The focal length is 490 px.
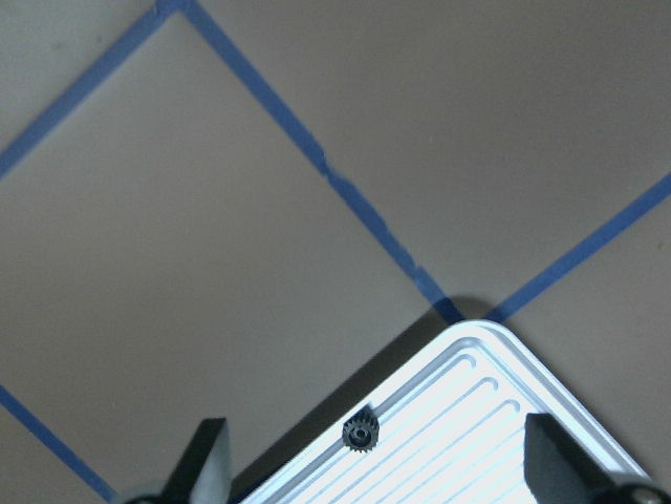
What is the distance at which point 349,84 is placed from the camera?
0.250 meters

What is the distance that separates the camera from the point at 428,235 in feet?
0.877

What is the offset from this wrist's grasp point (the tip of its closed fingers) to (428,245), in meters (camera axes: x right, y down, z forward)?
(0.038, -0.061, 0.108)

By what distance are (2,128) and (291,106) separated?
15.5cm

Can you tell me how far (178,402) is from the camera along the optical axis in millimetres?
294

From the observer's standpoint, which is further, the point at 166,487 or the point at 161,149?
the point at 161,149

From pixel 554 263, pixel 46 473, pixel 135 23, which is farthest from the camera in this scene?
pixel 46 473

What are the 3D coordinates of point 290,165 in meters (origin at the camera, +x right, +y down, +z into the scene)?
(-0.025, -0.046, 0.260)

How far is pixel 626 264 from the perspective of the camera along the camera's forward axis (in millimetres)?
268

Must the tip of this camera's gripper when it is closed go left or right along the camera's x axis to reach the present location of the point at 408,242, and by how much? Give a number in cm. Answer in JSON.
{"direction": "right", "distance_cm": 2.7}

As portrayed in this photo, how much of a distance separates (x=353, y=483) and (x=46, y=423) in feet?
0.633

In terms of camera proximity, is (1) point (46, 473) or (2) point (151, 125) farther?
(1) point (46, 473)

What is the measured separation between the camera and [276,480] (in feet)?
0.983

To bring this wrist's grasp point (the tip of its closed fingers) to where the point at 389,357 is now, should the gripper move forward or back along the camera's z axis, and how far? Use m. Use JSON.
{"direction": "forward", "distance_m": 0.124}

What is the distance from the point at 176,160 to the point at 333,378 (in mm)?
152

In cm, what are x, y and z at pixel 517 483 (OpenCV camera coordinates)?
(10.9, 14.0, 29.5)

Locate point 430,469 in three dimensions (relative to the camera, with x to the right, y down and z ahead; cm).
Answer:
(5.6, 13.1, 29.4)

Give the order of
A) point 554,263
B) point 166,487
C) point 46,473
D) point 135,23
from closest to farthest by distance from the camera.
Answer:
point 166,487 → point 135,23 → point 554,263 → point 46,473

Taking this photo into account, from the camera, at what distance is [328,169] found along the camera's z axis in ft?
0.855

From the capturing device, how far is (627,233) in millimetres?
265

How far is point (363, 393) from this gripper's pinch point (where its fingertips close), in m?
0.132

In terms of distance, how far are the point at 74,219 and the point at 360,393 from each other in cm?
18.9

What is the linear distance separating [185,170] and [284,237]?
0.064 m

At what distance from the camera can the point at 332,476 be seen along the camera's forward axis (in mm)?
298

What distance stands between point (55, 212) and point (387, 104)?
0.190 meters

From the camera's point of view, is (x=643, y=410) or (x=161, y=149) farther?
(x=643, y=410)

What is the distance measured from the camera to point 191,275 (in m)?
0.277
